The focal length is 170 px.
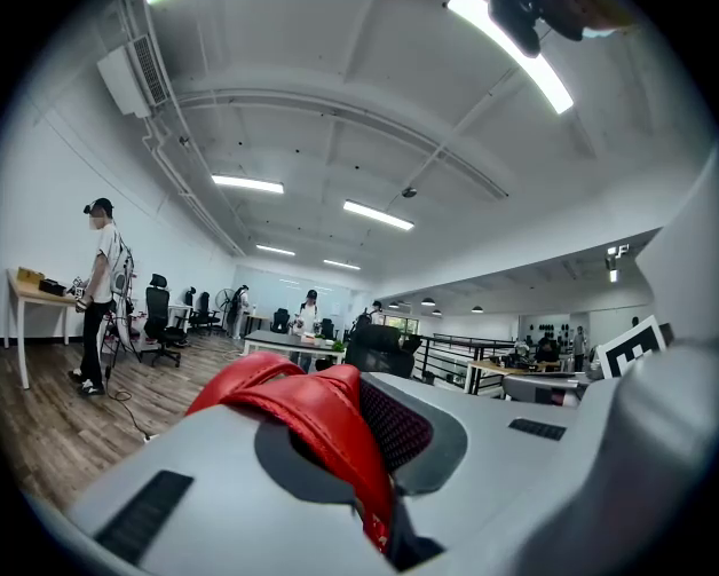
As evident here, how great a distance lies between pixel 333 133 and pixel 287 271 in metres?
4.66

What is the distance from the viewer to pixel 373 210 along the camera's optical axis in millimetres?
2569

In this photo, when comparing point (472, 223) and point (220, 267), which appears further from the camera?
point (220, 267)

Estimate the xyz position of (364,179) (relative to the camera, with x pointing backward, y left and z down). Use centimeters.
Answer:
(-299.1, -9.6, -209.3)

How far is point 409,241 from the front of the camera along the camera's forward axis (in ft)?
16.73

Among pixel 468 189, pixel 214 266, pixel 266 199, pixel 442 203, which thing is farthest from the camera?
pixel 214 266

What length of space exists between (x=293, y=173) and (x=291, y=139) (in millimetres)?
824

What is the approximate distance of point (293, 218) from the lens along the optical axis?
469.3 centimetres

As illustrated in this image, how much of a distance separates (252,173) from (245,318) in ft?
14.37

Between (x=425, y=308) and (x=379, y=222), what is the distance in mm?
3429

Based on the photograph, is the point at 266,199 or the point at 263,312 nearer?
the point at 266,199

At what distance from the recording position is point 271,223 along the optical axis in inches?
200.83

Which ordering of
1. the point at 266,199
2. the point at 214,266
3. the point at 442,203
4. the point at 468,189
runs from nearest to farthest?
the point at 468,189, the point at 442,203, the point at 266,199, the point at 214,266

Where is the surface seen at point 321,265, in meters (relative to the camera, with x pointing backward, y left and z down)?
(-6.012, 1.362, -0.814)

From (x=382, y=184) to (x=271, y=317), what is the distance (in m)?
5.13

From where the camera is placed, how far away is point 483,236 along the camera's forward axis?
105.46 inches

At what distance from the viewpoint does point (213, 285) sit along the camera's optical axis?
456.3 cm

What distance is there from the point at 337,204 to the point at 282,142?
1.86 metres

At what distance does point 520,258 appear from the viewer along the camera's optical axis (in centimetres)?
195.1

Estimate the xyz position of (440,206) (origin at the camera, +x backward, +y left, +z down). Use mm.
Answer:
(-3310, -1733, -1754)

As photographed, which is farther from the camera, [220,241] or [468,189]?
[220,241]

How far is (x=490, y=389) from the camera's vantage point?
2402mm

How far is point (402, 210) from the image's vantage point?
3.72m
